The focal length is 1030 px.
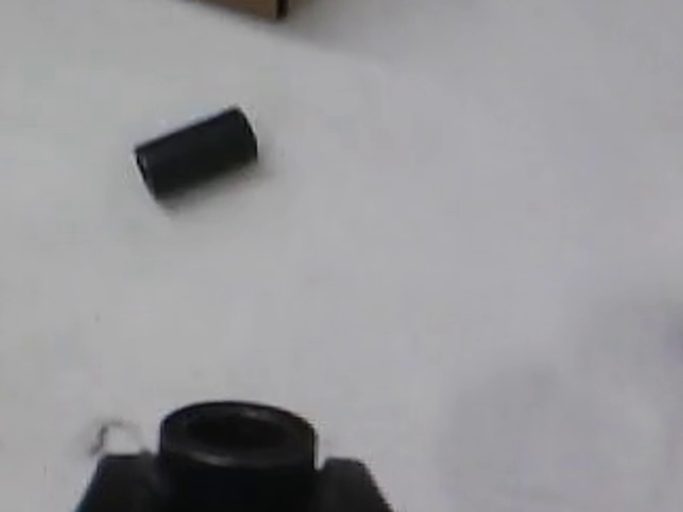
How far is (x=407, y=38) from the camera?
13.15 inches

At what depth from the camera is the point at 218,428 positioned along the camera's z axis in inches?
4.47

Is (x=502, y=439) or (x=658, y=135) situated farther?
(x=658, y=135)

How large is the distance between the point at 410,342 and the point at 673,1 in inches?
5.85

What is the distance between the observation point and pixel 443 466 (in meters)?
0.276

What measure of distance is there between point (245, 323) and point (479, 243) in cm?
7.3

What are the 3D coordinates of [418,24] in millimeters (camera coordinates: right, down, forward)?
(25, -75, 337)

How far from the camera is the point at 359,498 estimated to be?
105 millimetres

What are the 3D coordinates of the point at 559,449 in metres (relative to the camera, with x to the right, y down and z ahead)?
(0.057, 0.051, 0.280)

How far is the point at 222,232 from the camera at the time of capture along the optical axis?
30.1cm

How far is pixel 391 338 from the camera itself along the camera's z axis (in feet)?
0.953

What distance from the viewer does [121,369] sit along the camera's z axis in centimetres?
28.1

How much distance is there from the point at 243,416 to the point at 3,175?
21.4 centimetres

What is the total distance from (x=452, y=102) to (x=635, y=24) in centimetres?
6.7

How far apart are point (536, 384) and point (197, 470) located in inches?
7.79

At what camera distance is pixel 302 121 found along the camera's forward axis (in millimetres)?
319

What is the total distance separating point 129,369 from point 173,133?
0.070 m

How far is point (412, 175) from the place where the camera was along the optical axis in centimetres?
31.3

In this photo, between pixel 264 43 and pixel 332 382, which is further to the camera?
pixel 264 43

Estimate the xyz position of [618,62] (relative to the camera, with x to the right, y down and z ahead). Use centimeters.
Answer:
(8.6, -6.1, 33.5)
